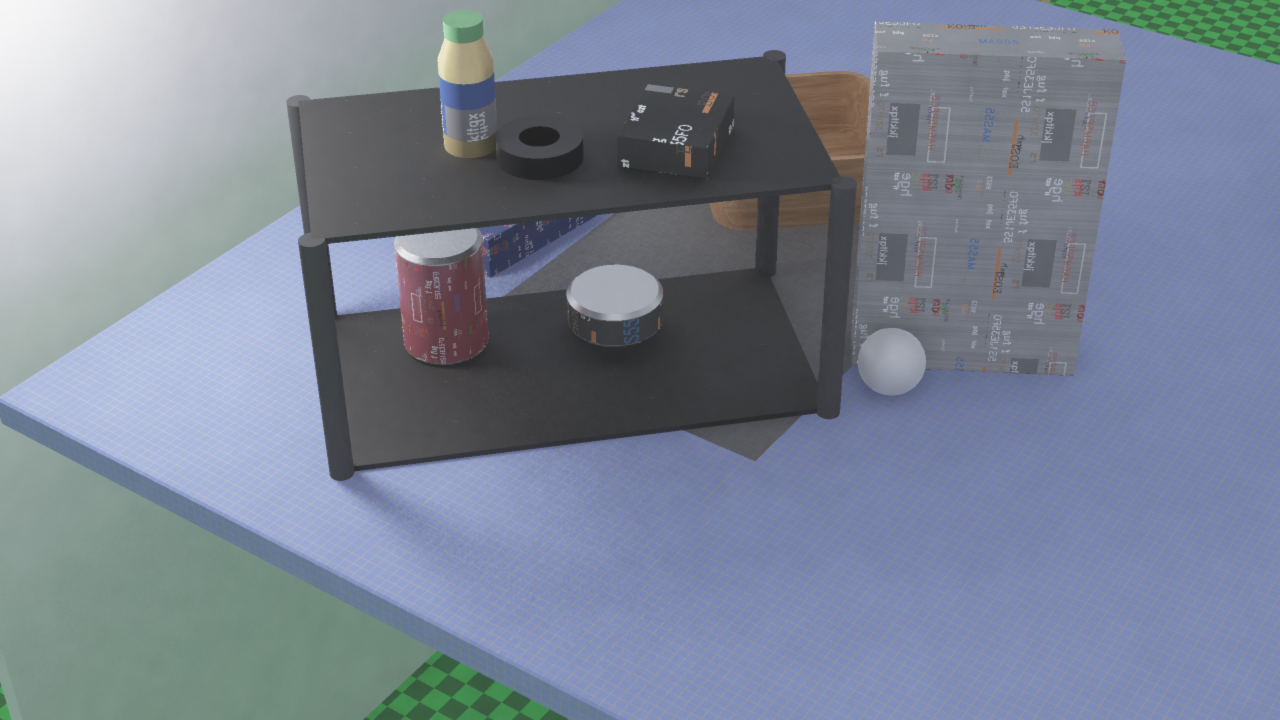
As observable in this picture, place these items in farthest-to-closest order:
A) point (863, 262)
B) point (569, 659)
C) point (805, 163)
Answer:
point (863, 262)
point (805, 163)
point (569, 659)

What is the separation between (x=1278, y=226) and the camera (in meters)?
1.780

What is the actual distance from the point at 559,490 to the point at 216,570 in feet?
2.347

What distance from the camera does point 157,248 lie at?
5.915ft

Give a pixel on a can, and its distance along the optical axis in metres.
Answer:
[442,295], 1.552 metres

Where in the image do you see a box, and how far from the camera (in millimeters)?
(985, 190), 1489 millimeters

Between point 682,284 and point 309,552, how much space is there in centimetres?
45.7

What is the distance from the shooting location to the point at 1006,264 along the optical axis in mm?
1529

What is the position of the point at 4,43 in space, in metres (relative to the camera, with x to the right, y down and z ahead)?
(-0.535, -0.266, 1.566)

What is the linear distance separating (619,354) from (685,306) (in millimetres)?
93

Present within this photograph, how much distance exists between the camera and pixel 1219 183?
6.052 feet

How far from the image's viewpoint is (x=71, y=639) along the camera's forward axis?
74.40 inches

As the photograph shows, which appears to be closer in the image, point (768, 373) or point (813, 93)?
point (768, 373)

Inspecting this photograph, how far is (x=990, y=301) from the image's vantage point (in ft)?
5.092

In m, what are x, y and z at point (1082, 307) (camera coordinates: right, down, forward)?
(0.368, -0.044, 1.548)

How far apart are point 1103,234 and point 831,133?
30.9 centimetres

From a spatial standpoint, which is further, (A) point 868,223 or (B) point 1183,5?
(B) point 1183,5

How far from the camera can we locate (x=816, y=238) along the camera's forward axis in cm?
176.7

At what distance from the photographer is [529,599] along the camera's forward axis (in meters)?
1.375
